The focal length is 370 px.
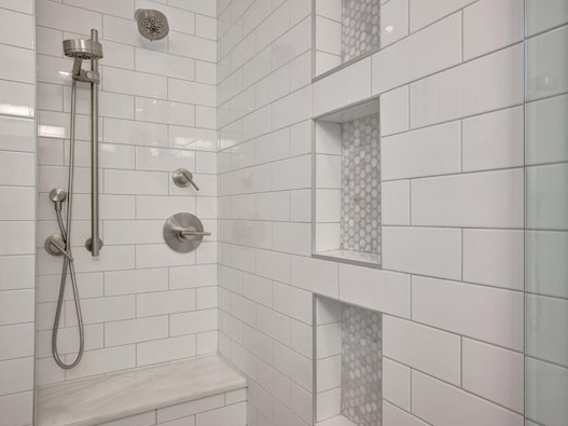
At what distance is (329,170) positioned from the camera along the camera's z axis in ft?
4.08

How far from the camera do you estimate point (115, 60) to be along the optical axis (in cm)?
179

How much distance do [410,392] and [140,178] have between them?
59.3 inches

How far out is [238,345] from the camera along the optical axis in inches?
69.4

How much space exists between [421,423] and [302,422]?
21.8 inches

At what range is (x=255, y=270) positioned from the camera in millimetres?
1584

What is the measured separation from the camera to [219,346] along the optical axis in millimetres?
1997

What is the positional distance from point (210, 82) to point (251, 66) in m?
0.45

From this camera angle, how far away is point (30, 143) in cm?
134

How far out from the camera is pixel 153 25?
172cm

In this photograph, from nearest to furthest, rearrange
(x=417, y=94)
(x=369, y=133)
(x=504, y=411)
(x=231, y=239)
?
(x=504, y=411), (x=417, y=94), (x=369, y=133), (x=231, y=239)

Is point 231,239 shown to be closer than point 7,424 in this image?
No

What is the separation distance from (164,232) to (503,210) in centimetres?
159

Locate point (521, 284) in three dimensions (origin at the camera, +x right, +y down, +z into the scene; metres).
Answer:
(0.42, 0.13, 0.64)

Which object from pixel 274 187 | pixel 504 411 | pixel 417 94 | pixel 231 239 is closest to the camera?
pixel 504 411

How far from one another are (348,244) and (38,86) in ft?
4.82

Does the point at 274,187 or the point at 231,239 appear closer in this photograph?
the point at 274,187

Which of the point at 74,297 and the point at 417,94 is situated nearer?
the point at 417,94

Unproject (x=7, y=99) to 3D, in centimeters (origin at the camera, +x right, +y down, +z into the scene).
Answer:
(-93, -38, 131)

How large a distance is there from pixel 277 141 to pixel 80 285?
1111 millimetres

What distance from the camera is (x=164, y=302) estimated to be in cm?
190

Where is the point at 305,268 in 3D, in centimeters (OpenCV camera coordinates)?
(7, 19, 126)

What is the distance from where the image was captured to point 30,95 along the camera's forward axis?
1340 mm
